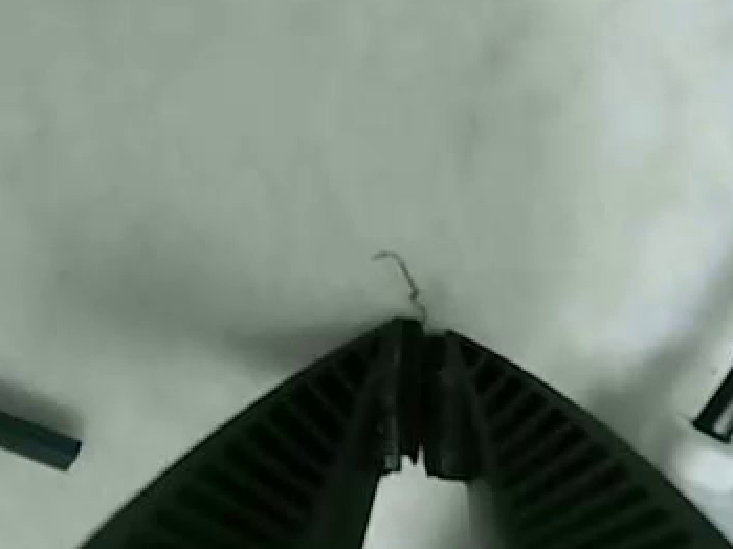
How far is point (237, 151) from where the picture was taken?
About 13.5 cm
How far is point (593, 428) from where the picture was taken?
About 10.8 cm
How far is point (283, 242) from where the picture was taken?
About 13.9 cm
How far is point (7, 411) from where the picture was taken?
About 14.7 cm
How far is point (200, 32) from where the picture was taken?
About 12.9 cm
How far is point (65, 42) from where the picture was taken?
About 13.0 cm
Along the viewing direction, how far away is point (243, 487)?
About 10.1 cm
